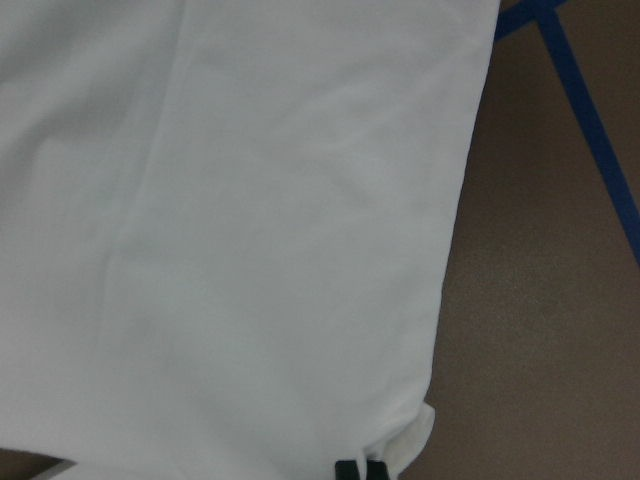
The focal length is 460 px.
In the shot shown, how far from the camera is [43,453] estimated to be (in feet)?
0.708

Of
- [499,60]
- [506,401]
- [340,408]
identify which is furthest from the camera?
[506,401]

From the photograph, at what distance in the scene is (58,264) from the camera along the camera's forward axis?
21.1 cm

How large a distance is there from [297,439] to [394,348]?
5.5cm

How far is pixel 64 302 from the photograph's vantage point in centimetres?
21.2

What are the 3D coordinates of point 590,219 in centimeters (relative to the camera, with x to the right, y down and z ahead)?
(13.2, -0.9, 22.6)

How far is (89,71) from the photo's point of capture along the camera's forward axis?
19.8 cm

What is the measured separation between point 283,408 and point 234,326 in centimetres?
4.1

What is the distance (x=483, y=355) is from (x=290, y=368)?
102 mm

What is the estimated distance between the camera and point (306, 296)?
0.205 m

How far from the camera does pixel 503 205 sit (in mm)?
222

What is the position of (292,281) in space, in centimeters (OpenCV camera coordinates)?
(-1.3, 1.9, 20.6)

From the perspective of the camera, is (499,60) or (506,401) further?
(506,401)

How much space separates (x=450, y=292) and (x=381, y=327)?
47mm

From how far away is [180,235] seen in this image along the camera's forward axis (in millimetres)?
211

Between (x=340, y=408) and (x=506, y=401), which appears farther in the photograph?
(x=506, y=401)

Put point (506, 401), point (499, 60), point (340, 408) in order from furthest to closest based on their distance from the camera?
1. point (506, 401)
2. point (499, 60)
3. point (340, 408)

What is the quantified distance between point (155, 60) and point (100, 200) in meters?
0.067

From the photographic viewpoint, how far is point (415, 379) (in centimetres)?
19.3

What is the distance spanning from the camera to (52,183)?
8.10 inches

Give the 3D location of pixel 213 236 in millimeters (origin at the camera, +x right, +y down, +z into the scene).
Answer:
(-49, -1, 211)

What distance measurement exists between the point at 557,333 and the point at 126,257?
0.702ft

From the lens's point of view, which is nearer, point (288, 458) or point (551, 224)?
point (288, 458)
